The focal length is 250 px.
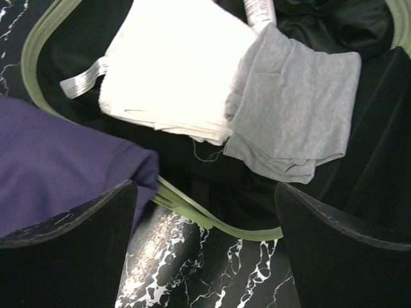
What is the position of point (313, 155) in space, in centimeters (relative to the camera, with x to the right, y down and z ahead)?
(13.9, -0.2, 32.9)

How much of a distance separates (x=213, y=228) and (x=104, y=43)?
32.0cm

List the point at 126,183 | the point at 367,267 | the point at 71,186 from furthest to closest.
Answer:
the point at 71,186 → the point at 126,183 → the point at 367,267

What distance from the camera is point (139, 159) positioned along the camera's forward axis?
0.244 metres

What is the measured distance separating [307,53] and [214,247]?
1.114 feet

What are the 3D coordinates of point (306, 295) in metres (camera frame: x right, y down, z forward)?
(0.041, 0.058, 0.104)

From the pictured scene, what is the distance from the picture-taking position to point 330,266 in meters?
0.083

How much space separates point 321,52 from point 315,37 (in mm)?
37

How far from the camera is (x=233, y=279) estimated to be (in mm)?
383

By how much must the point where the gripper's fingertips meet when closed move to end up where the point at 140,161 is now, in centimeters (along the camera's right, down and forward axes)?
(-6.4, -1.5, 9.4)

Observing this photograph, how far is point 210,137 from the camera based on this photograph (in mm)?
331

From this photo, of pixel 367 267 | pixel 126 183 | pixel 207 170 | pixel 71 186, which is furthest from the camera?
pixel 207 170

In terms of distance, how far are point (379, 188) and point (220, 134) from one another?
19.8cm

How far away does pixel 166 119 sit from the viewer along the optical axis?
12.62 inches

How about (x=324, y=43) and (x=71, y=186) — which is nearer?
(x=71, y=186)

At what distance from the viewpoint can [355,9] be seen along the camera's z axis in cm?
38.4

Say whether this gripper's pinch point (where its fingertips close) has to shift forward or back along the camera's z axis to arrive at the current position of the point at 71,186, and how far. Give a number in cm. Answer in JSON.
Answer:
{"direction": "forward", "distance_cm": 11.0}

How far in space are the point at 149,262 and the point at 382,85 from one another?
40.7 centimetres

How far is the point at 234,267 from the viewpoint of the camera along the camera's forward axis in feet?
1.266

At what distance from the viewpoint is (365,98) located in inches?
12.87

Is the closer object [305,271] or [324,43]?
[305,271]

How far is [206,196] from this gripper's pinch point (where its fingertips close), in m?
0.185

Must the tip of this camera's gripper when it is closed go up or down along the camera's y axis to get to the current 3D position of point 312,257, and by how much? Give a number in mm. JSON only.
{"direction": "down", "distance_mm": 20}

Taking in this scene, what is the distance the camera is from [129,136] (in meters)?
0.327

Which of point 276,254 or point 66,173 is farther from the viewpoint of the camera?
point 276,254

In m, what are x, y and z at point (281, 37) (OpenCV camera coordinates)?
(0.113, -0.184, 0.384)
